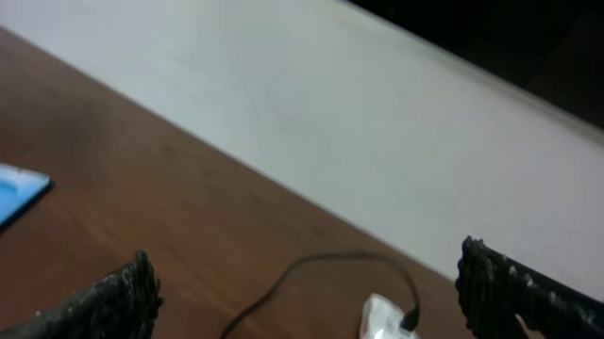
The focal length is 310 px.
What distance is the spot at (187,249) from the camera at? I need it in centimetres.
around 41.9 cm

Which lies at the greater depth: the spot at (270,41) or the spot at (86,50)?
the spot at (86,50)

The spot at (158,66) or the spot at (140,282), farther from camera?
the spot at (158,66)

